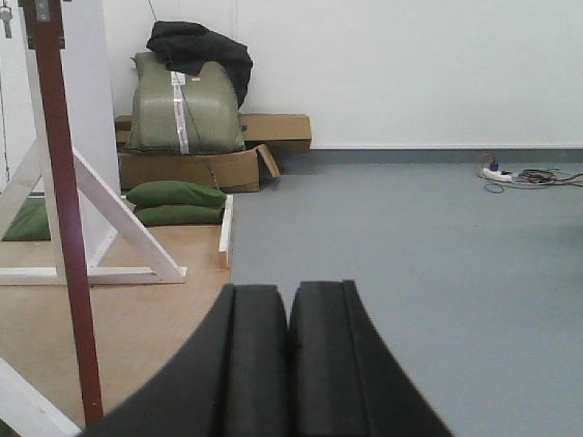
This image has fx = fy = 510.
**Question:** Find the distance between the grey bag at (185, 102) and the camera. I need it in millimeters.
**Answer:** The grey bag at (185, 102) sits about 2773 millimeters away.

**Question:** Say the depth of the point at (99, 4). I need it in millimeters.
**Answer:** 2148 millimeters from the camera.

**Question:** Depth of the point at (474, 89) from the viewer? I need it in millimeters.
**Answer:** Estimated at 3389 millimeters.

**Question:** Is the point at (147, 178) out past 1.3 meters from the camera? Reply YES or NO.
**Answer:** YES

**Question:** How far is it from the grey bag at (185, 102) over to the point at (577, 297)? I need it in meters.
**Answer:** My estimate is 2.060 meters.

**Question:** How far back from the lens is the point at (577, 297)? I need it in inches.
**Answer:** Its depth is about 78.1 inches.

